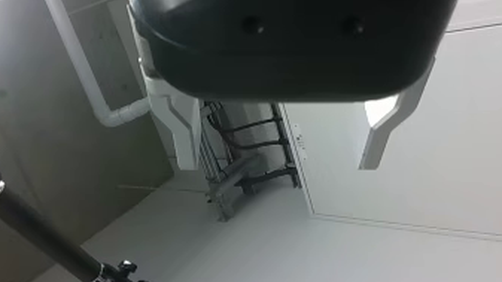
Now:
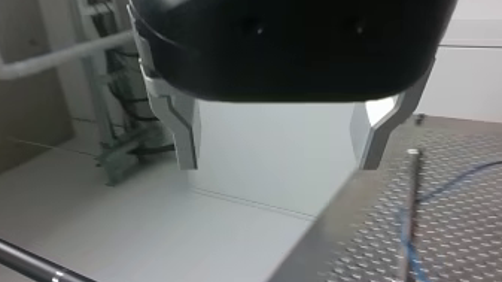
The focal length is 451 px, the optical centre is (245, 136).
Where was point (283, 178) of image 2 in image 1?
[421, 190]
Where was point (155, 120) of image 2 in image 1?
[258, 146]
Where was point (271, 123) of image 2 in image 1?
[400, 129]
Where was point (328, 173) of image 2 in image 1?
[479, 178]
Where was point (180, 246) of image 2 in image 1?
[317, 280]
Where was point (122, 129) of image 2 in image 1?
[226, 161]
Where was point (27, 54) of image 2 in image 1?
[122, 100]
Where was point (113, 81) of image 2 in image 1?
[212, 113]
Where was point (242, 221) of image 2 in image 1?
[379, 244]
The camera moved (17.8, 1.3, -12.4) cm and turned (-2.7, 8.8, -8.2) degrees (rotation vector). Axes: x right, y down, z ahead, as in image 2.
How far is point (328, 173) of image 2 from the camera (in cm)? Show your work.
Same point in image 1: (479, 178)
Lens distortion: small
Corrected for the turn = (479, 178) rotated by (2.7, -8.8, 8.2) degrees = (390, 181)
Disparity in x = 390 - 328 = 62 px
Pixels from centre = 390 - 245 = 145 px
Depth = (focal length * move right - pixels from centre * move ahead) / disparity = (451 * 17.8 - 145 * (-12.4)) / 62 = (8027.8 - (-1798)) / 62 = 9825.8 / 62 = 158.5 cm
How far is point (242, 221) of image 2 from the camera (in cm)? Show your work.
Same point in image 1: (379, 244)
Lens distortion: small
Corrected for the turn = (379, 244) rotated by (2.7, -8.8, 8.2) degrees = (291, 231)
Disparity in x = 291 - 242 = 49 px
Pixels from centre = 291 - 245 = 46 px
Depth = (focal length * move right - pixels from centre * move ahead) / disparity = (451 * 17.8 - 46 * (-12.4)) / 49 = (8027.8 - (-570.4)) / 49 = 8598.2 / 49 = 175.5 cm
